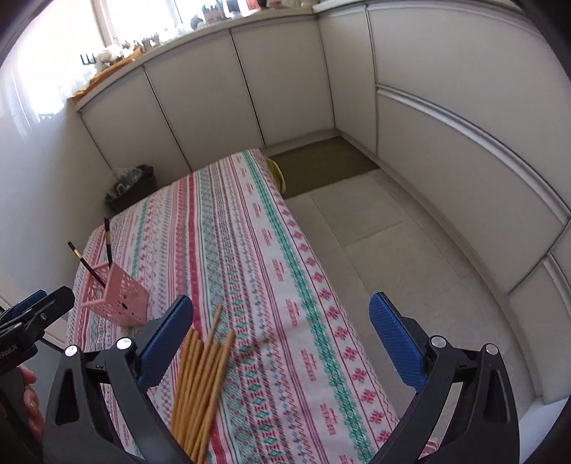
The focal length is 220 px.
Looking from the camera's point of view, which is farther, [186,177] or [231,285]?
[186,177]

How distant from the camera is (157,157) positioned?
36.01 inches

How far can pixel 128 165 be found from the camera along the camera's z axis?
2.892ft

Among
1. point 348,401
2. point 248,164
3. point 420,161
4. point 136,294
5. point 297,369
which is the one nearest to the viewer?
point 348,401

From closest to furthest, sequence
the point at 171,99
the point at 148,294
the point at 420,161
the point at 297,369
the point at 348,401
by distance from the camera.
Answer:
1. the point at 348,401
2. the point at 297,369
3. the point at 148,294
4. the point at 420,161
5. the point at 171,99

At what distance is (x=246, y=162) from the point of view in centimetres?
52.5

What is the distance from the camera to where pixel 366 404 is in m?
0.170

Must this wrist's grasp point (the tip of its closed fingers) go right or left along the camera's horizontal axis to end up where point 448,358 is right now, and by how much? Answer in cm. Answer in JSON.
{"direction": "right", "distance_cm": 5.6}

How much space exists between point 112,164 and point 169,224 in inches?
31.84

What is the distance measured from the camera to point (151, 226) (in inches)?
17.79

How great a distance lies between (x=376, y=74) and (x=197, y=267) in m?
0.799

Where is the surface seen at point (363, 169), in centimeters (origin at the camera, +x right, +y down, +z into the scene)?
(37.2, -30.9, 92.7)

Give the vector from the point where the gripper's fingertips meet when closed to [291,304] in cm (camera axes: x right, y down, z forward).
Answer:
(1.2, 5.0, 14.2)

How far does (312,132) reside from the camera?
3.571ft

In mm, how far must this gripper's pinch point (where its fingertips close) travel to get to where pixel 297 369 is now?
144

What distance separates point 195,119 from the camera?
855 mm

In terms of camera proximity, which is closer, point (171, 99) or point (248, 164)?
point (248, 164)

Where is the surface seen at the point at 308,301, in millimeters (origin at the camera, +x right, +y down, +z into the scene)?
(34, 82, 269)

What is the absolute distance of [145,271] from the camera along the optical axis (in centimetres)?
37.0

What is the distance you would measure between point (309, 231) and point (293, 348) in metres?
0.557

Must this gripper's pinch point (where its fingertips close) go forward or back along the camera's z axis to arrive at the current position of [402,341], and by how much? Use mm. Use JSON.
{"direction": "back", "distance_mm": 58}

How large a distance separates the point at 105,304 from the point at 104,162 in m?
0.980

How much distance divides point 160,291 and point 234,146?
0.873 meters

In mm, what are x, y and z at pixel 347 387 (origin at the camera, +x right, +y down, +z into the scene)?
(71, 163, 189)

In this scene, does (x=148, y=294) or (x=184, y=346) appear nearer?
(x=184, y=346)

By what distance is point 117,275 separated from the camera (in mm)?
263

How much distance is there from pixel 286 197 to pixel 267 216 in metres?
0.530
